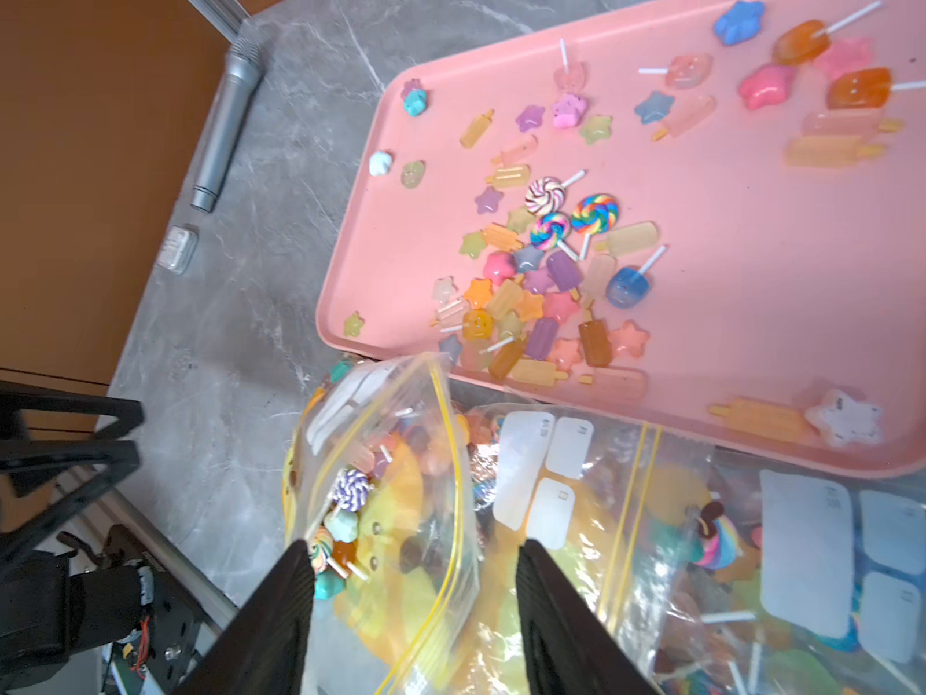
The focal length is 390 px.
[request] my fingertips and the ziploc bag at [393, 638]: how far apart?
1: 6.4 inches
2: 1.4 inches
3: 13.5 inches
4: 3.0 inches
[reply] 1
[request] sideways offset the pink tray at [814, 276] vs gripper
1: 7.9 inches to the right
2: 7.9 inches to the left
[reply] 1
[request] How far must I push the gripper forward so the fingertips line up with the pink tray?
1: 13.8 inches
2: 8.4 inches
3: 5.1 inches
4: 3.1 inches
[reply] 3
